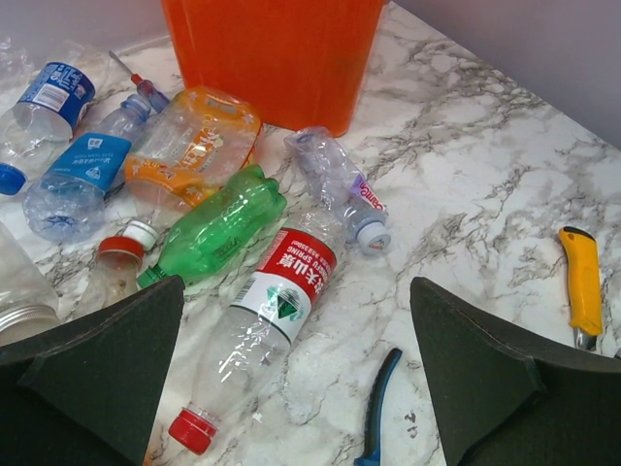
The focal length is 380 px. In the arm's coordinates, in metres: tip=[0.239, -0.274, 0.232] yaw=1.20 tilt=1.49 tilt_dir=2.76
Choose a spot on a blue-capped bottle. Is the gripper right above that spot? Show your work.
Blue-capped bottle: at (40, 123)
Where the gripper would land: (281, 403)
Offset right in the picture ≈ -0.276 m
Offset up in the picture ≈ 0.267 m
Picture right, in the arm's axes = (cos(yaw), sin(yaw)) = (cos(1.20), sin(1.20)) = (0.362, 0.932)
Picture up, in the arm's axes = (-sin(yaw), cos(yaw)) = (-0.932, 0.362)
Move = offset right · picture right + offset up · picture up = -0.276 · (0.362, 0.932) + 0.267 · (-0.932, 0.362) = (-0.349, -0.161) m
Goal = tip + move = (0.239, -0.274) + (-0.349, -0.161) = (-0.110, -0.435) m
Length of the move = √((-0.349)² + (-0.161)²) = 0.384 m
Lined up (within 0.02 m)? 0.384 ≥ 0.02, so no
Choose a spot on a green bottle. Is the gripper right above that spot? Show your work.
Green bottle: at (204, 240)
Where the gripper would land: (281, 403)
Offset right in the picture ≈ -0.077 m
Offset up in the picture ≈ 0.128 m
Picture right, in the arm's axes = (cos(yaw), sin(yaw)) = (cos(1.20), sin(1.20)) = (0.362, 0.932)
Picture up, in the arm's axes = (-sin(yaw), cos(yaw)) = (-0.932, 0.362)
Move = offset right · picture right + offset up · picture up = -0.077 · (0.362, 0.932) + 0.128 · (-0.932, 0.362) = (-0.147, -0.025) m
Goal = tip + move = (0.239, -0.274) + (-0.147, -0.025) = (0.092, -0.299) m
Length of the move = √((-0.147)² + (-0.025)²) = 0.149 m
Lined up (within 0.02 m)? 0.149 ≥ 0.02, so no
